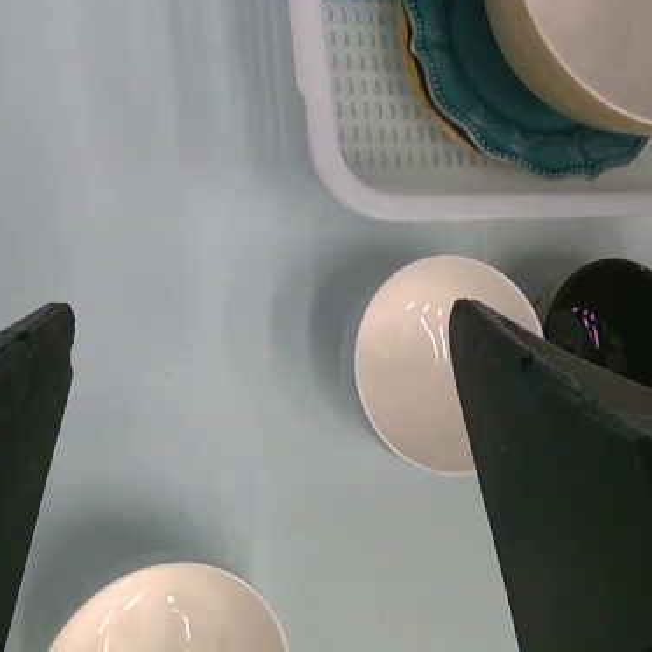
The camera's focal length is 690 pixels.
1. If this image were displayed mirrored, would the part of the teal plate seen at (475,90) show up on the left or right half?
left
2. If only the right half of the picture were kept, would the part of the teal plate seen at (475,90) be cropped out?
no
